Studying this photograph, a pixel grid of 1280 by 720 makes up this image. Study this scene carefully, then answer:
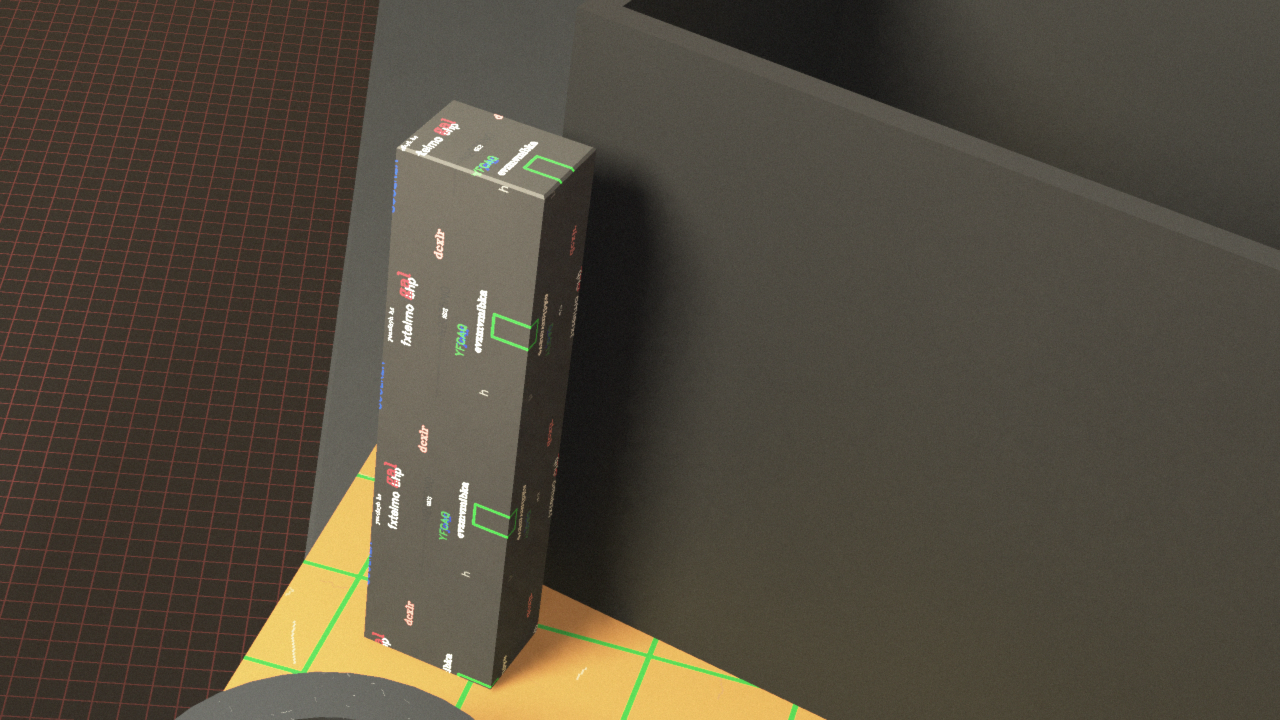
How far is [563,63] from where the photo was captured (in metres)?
1.13

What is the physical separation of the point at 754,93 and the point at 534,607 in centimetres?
20.4

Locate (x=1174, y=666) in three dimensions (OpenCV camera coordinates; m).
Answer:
(0.159, 0.091, 0.704)

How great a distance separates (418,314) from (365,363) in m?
0.21

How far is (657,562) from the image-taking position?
79.1 centimetres

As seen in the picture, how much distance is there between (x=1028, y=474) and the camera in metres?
0.70

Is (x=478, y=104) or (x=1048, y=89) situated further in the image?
(x=478, y=104)

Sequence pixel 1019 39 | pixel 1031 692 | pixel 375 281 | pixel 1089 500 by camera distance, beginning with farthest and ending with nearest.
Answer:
1. pixel 375 281
2. pixel 1019 39
3. pixel 1031 692
4. pixel 1089 500

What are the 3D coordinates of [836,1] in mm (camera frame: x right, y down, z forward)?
(72, -132, 870)

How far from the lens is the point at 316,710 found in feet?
2.28

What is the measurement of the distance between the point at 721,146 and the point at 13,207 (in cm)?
201.8

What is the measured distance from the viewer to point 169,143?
107.50 inches

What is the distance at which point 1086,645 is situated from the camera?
0.72 metres

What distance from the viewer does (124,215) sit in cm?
259.8

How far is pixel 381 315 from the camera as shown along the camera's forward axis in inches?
37.22

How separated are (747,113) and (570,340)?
95 mm

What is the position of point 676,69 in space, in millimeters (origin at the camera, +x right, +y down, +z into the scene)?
(11, -85, 694)

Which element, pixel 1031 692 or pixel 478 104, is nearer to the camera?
pixel 1031 692

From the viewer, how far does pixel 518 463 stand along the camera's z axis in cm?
72.5

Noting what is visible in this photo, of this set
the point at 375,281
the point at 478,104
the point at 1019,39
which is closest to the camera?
the point at 1019,39

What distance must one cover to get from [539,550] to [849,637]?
105 millimetres

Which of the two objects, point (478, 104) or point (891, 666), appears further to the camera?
point (478, 104)

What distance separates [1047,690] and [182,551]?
5.020 ft
